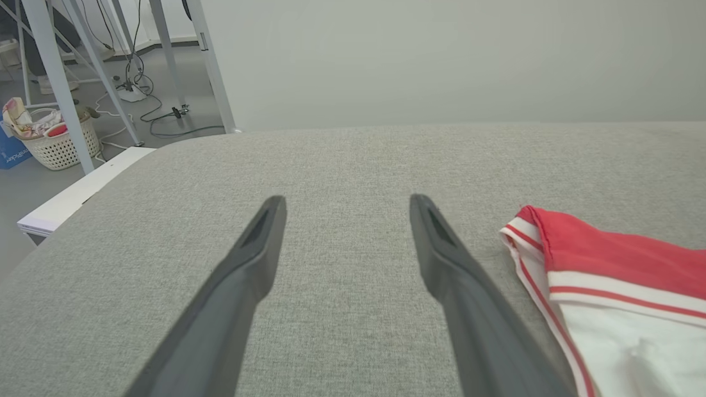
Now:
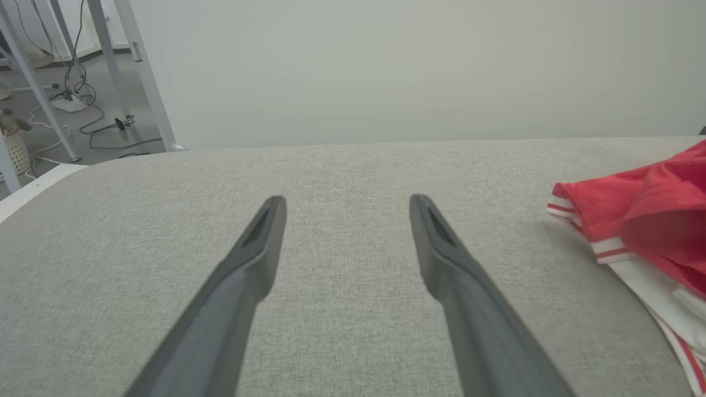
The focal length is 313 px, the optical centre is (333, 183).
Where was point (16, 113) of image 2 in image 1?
[83, 103]
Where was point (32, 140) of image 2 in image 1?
[100, 127]
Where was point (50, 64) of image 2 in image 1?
[111, 57]
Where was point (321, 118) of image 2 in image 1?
[373, 102]
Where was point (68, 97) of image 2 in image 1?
[129, 88]
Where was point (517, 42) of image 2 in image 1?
[580, 22]
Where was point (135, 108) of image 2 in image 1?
[190, 98]
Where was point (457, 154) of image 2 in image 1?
[518, 134]
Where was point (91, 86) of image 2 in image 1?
[149, 78]
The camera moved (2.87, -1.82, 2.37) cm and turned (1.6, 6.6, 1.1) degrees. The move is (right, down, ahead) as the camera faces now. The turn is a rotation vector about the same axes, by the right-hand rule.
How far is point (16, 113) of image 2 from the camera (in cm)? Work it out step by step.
In image 1: (83, 103)
Lens distortion: too large to triangulate
Estimated depth ≈ 159.3 cm
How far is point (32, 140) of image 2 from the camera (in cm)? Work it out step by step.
In image 1: (100, 127)
Lens distortion: too large to triangulate
Estimated depth ≈ 128.0 cm
